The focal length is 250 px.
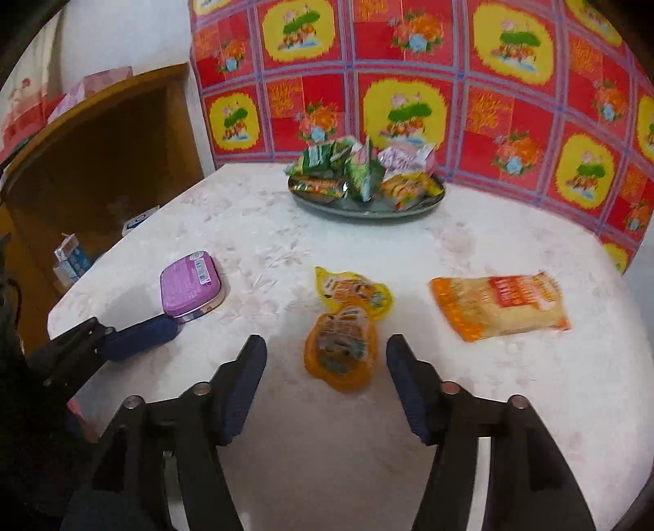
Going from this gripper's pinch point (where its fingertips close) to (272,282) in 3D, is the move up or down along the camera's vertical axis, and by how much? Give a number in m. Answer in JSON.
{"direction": "up", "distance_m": 0.031}

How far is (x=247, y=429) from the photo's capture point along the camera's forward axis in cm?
10.0

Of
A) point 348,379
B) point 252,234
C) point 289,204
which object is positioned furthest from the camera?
point 289,204

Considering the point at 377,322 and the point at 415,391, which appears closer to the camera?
the point at 415,391

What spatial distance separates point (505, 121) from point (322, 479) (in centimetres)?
39.3

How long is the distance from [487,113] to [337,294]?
1.007 feet

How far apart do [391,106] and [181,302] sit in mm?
329

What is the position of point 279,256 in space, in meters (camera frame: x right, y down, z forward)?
(-0.038, -0.014, 0.195)

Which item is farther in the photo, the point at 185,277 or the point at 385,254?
the point at 385,254

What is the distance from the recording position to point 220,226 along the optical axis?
238mm

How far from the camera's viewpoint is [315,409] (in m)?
0.108

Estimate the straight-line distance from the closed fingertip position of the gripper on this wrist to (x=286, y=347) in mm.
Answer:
25

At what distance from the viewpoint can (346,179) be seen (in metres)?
0.218

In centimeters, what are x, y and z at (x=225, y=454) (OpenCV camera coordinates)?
(-4.9, 8.6, 8.9)

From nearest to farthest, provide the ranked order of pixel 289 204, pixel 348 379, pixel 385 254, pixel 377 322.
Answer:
1. pixel 348 379
2. pixel 377 322
3. pixel 385 254
4. pixel 289 204

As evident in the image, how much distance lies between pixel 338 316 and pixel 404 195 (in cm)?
14.0

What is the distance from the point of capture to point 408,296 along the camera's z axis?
0.158m

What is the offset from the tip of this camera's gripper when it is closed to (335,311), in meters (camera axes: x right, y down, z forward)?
(0.003, -0.017, 0.002)

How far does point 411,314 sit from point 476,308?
0.041 m

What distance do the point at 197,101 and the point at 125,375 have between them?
48.2 centimetres

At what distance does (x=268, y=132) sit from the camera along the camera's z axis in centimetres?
36.3

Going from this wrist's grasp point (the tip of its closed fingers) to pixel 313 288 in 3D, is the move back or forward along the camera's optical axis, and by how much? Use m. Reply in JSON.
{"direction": "forward", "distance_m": 0.038}

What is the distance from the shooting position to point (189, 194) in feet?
1.028

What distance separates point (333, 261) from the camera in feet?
0.615

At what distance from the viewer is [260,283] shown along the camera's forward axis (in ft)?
0.571

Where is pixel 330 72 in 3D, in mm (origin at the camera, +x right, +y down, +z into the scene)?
(4, -279, 263)

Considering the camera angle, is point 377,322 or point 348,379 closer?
point 348,379
